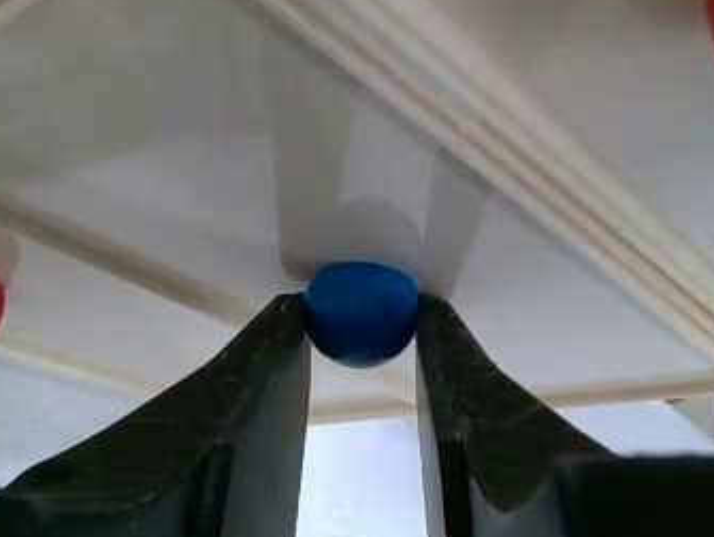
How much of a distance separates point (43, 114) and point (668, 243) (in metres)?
0.088

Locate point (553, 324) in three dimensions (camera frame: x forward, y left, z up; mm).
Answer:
(155, -37, -10)

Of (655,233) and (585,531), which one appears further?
(655,233)

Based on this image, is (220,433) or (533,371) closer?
(220,433)

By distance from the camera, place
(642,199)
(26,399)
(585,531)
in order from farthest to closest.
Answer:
1. (26,399)
2. (642,199)
3. (585,531)

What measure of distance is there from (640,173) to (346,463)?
21.5 centimetres

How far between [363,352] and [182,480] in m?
0.072

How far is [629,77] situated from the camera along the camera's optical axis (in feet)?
0.281

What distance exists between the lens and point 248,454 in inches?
3.70

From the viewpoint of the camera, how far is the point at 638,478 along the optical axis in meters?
0.033

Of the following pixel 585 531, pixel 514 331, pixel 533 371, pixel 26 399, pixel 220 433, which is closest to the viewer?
pixel 585 531

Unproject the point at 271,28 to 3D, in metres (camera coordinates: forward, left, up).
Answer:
(0.084, 0.009, 0.024)

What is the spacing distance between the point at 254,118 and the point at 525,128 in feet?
0.106

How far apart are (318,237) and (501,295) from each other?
0.117ft

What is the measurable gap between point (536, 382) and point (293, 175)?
9.9cm

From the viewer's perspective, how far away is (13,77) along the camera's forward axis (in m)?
0.097

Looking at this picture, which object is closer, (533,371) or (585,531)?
(585,531)

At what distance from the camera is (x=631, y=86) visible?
0.087 m

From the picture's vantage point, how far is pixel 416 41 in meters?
0.082

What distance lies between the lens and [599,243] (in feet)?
0.393

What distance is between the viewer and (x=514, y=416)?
0.291 feet

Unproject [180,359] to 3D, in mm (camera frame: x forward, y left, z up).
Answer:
(200, 42, -21)

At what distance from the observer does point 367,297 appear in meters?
0.136
